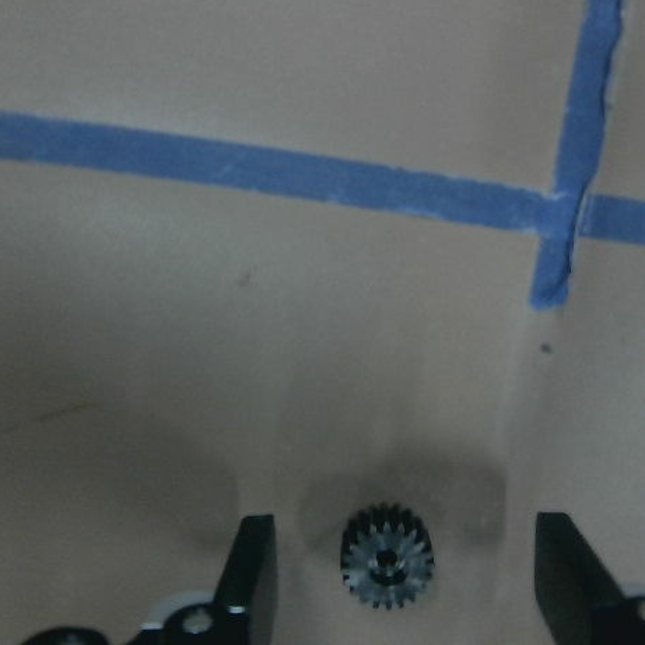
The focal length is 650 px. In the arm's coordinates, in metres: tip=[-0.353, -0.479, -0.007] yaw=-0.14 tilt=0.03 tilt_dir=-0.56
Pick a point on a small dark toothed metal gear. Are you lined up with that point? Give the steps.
Small dark toothed metal gear: at (385, 547)
Going straight down, the gripper lands at: (403, 544)
Error right in the picture ≈ -0.006 m
Error up in the picture ≈ 0.003 m
Picture right, in the arm's axes = (cos(yaw), sin(yaw)) = (cos(-0.14), sin(-0.14)) = (0.990, -0.140)
Picture up, in the arm's axes = (-sin(yaw), cos(yaw)) = (0.140, 0.990)
Move = error right · picture right + error up · picture up = -0.006 · (0.990, -0.140) + 0.003 · (0.140, 0.990) = (-0.006, 0.004) m
New position = tip + move = (-0.353, -0.479) + (-0.006, 0.004) = (-0.359, -0.475) m
Distance to move = √((-0.006)² + 0.004²) = 0.007 m
Lined up (within 0.02 m)? 0.007 < 0.02, so yes
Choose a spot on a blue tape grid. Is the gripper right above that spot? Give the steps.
Blue tape grid: at (568, 214)
Going straight down, the gripper lands at: (403, 544)
Error right in the picture ≈ 0.038 m
Error up in the picture ≈ 0.080 m
Picture right, in the arm's axes = (cos(yaw), sin(yaw)) = (cos(-0.14), sin(-0.14)) = (0.990, -0.140)
Picture up, in the arm's axes = (-sin(yaw), cos(yaw)) = (0.140, 0.990)
Move = error right · picture right + error up · picture up = 0.038 · (0.990, -0.140) + 0.080 · (0.140, 0.990) = (0.049, 0.074) m
New position = tip + move = (-0.353, -0.479) + (0.049, 0.074) = (-0.304, -0.405) m
Distance to move = √(0.049² + 0.074²) = 0.089 m
Lined up (within 0.02 m)? 0.089 ≥ 0.02, so no
